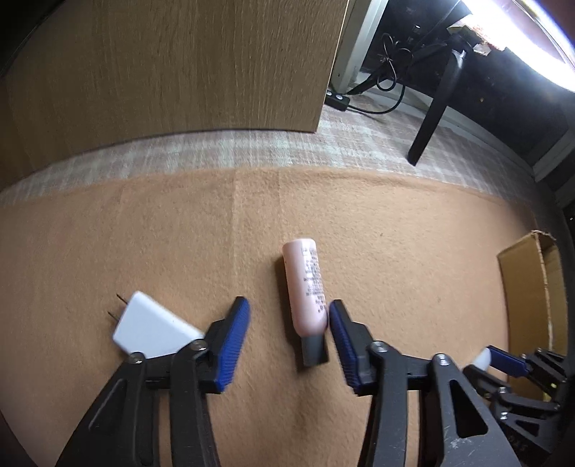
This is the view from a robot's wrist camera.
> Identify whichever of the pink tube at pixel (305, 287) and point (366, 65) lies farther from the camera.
Point (366, 65).
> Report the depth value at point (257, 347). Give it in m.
Roughly 0.116 meters.
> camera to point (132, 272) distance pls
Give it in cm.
Roughly 11.9 centimeters.
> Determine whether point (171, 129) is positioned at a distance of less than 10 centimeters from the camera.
Nope.
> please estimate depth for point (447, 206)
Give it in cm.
Roughly 18.9 centimeters.
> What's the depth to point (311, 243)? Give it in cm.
Roughly 12.5 centimeters.
